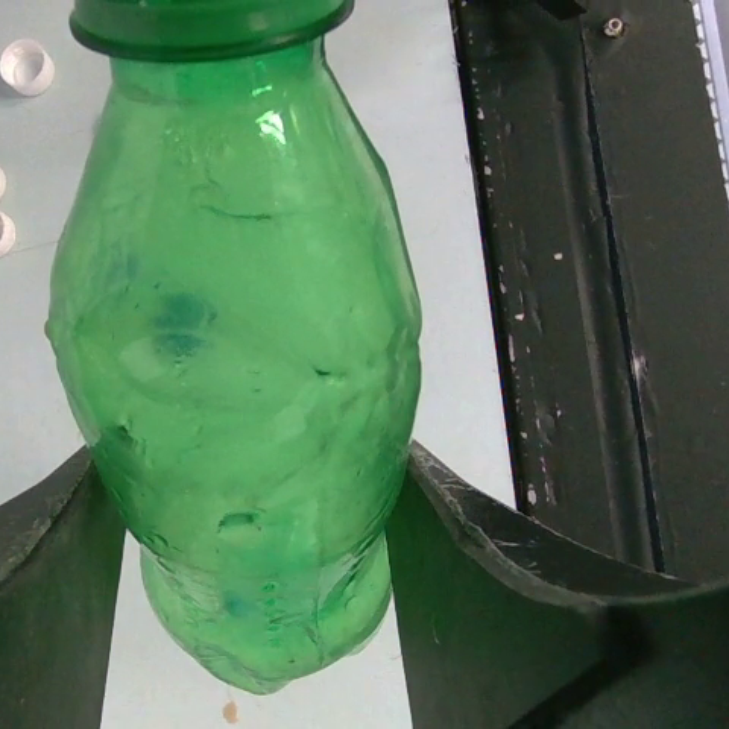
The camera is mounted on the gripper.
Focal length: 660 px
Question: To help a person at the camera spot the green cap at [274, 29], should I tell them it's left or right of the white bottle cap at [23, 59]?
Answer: right

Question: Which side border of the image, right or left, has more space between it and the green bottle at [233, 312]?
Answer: right

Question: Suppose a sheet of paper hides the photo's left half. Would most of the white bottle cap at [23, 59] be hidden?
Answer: yes

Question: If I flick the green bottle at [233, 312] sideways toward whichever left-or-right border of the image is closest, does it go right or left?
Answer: left

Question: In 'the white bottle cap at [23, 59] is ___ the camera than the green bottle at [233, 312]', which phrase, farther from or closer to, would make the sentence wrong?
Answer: closer to

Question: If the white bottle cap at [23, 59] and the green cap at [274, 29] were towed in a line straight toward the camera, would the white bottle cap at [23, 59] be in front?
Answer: no

